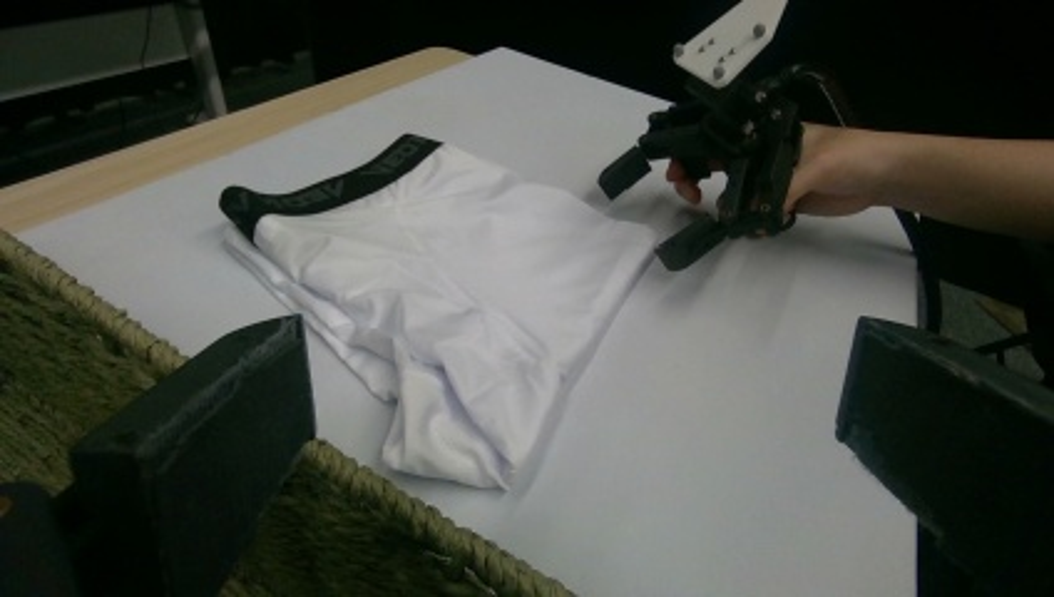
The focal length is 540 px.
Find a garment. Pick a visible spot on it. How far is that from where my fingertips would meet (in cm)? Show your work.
Where the fingertips would meet: at (572, 334), depth ≈ 11.4 cm
Garment: at (456, 272), depth ≈ 33.5 cm
Forward = object depth − fingertip depth = 33.5 − 11.4 = 22.1 cm
Right of the fingertips ≈ -5.3 cm
Down from the fingertips ≈ -2.4 cm
Total distance = √(forward² + right² + down²) = √(22.1² + (-5.3)² + (-2.4)²) = 22.9 cm
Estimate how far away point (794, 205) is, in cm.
38.6
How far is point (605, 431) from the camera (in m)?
0.274
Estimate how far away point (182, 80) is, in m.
1.934
